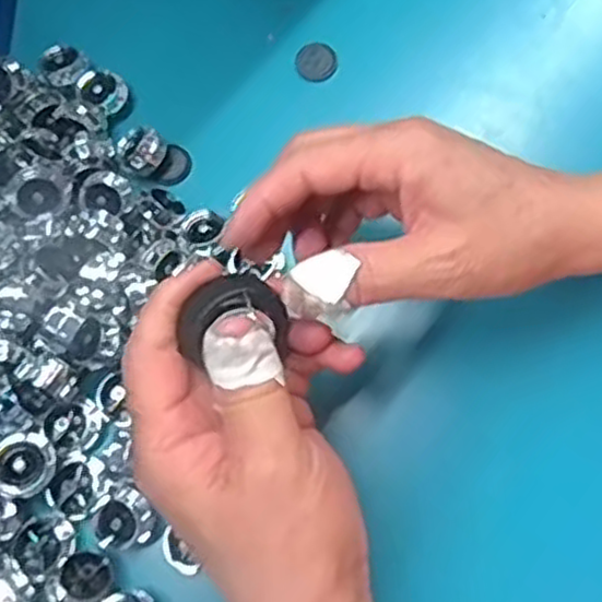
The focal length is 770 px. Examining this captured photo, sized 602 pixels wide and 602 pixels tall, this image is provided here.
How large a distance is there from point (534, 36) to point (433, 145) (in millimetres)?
160

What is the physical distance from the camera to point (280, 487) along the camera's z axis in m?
0.261

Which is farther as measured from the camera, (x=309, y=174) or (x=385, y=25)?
(x=385, y=25)

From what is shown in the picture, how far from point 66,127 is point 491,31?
0.223 meters

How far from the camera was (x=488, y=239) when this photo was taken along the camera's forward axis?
10.60 inches

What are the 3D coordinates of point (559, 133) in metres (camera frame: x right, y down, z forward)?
(0.131, -0.084, 0.368)

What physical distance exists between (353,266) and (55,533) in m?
0.181

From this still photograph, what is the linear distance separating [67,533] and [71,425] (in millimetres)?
43

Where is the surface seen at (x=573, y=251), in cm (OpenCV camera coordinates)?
(10.0, -1.8, 27.3)

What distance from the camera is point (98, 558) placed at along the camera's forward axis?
1.152 feet

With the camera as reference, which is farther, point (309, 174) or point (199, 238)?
point (199, 238)

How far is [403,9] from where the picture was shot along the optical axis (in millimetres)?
398

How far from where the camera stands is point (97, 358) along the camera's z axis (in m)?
0.355

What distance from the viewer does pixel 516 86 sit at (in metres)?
0.377

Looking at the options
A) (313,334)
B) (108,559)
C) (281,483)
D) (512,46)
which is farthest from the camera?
(512,46)

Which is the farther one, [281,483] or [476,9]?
[476,9]

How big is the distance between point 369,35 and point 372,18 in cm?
1.1

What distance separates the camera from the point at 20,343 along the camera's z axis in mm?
363

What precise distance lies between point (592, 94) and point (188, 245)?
8.49 inches

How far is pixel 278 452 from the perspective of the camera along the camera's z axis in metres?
0.266

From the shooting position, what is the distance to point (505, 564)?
0.368 metres

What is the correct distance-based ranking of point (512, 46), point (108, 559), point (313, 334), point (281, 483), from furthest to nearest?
point (512, 46)
point (108, 559)
point (313, 334)
point (281, 483)

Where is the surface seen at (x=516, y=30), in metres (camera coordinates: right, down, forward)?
(0.115, -0.145, 0.387)
